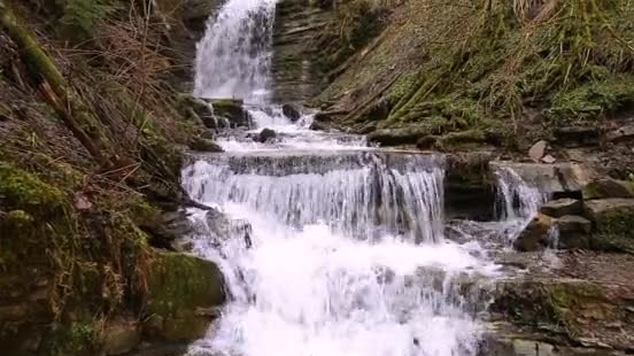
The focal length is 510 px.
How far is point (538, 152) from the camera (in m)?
7.242
